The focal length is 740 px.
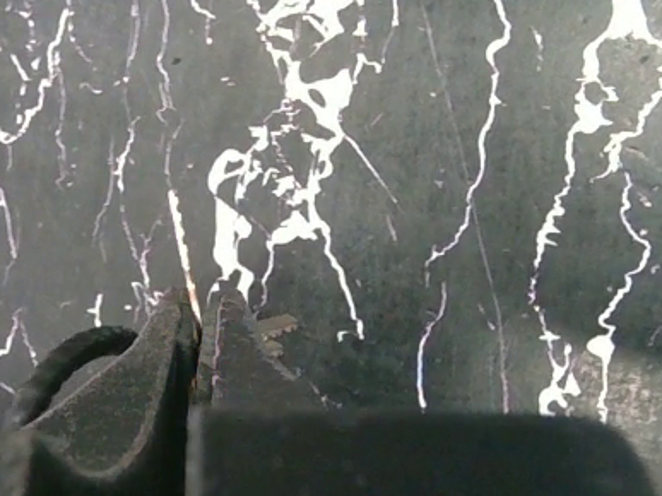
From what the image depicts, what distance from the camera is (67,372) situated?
345 millimetres

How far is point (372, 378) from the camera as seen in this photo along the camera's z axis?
0.273 meters

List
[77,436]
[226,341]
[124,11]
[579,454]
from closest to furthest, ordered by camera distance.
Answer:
[579,454]
[77,436]
[226,341]
[124,11]

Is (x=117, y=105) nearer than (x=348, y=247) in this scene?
No

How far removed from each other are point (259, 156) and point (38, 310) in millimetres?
151

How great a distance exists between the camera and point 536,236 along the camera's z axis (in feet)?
0.792

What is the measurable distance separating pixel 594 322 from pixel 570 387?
0.022m

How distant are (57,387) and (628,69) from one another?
0.279m

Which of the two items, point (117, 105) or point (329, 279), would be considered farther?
point (117, 105)

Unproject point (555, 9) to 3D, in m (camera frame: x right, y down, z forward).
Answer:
(0.068, -0.073, 0.233)

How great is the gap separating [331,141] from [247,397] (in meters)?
0.194

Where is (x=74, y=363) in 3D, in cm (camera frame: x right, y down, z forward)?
(-12.2, 5.5, 34.2)

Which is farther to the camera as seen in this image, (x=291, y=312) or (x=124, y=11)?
(x=124, y=11)

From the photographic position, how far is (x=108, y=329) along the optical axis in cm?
33.2

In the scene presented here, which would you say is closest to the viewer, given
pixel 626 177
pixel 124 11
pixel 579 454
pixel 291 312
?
pixel 579 454

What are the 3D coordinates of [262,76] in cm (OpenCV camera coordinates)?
(-2.7, -6.6, 28.3)

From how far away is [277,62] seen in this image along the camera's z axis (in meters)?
0.280

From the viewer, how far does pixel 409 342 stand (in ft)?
0.868

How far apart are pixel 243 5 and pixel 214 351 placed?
8.33 inches

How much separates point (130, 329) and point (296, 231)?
99 millimetres

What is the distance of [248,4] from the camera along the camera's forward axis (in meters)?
0.283

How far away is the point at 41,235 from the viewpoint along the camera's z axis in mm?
351

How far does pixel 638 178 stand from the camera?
0.742 feet
